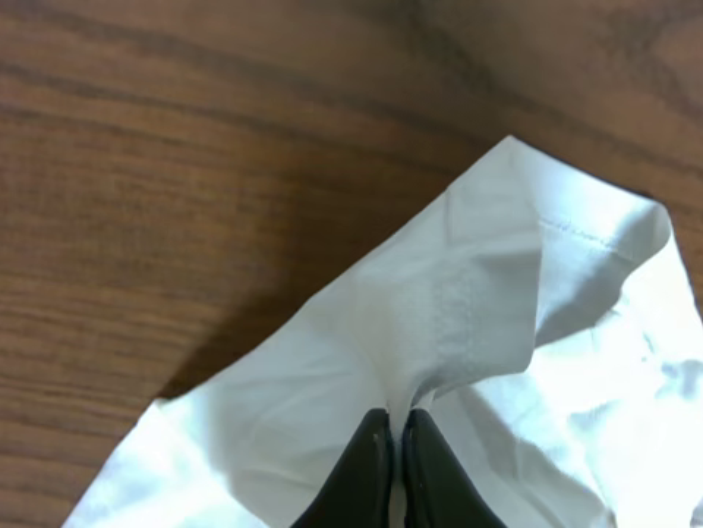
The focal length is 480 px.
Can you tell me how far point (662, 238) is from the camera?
0.146 metres

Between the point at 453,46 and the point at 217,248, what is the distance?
0.334 ft

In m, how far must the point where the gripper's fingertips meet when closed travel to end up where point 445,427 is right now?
0.057

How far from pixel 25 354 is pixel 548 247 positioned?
0.165 metres

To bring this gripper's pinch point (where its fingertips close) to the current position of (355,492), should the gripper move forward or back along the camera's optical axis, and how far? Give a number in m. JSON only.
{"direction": "back", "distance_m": 0.033}

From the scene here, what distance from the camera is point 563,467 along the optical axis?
0.142 metres

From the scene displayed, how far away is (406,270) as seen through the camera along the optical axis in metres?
0.149

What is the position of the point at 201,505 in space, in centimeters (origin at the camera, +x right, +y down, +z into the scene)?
(-4.4, 7.2, 14.6)

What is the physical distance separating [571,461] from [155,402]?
0.424 ft

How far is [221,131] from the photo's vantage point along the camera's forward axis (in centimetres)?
15.6

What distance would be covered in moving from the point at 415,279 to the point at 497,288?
0.086ft

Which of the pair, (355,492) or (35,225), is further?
(35,225)

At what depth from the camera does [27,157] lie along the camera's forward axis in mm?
156

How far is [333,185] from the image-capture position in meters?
0.154

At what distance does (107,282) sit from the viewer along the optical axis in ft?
0.503

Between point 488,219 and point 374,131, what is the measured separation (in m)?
0.047

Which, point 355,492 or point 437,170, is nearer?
point 355,492

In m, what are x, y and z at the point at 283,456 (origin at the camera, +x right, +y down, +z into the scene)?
(-0.020, 0.058, 0.145)

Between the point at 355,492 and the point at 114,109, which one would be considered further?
the point at 114,109

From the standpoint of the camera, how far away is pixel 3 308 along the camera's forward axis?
154 mm

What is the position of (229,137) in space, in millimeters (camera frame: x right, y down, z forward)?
(-38, -40, 156)

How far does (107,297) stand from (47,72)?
0.073 meters

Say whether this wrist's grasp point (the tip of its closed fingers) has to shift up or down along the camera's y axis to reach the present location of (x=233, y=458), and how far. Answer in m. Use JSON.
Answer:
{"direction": "down", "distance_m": 0.024}

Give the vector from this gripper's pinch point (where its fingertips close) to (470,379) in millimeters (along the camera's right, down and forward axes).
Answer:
(29, 2, 50)

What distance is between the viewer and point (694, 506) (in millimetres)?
141
